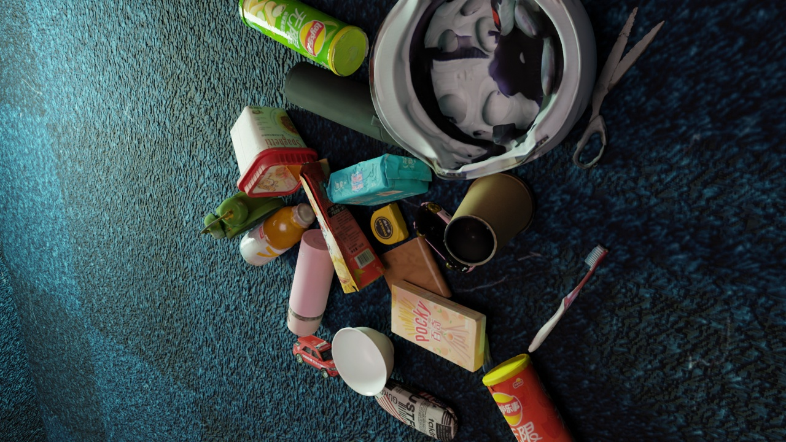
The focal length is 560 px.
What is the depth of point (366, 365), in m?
0.897
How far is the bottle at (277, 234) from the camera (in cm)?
100.1
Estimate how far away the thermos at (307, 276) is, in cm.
98.9
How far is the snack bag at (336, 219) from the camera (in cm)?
86.6
